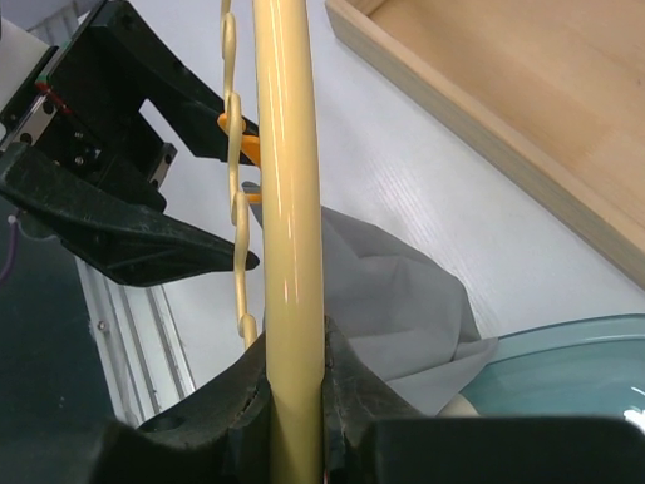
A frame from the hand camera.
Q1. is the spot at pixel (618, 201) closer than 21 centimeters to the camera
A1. nope

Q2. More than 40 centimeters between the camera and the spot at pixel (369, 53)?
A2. yep

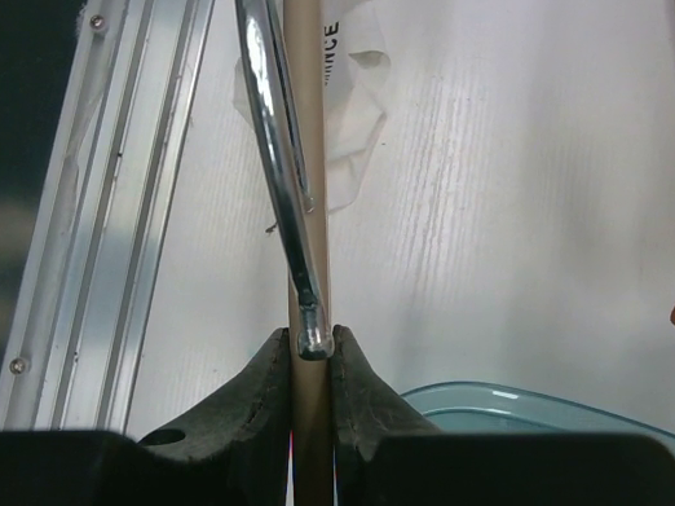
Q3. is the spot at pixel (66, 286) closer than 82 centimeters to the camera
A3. yep

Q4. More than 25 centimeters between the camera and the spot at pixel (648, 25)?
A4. yep

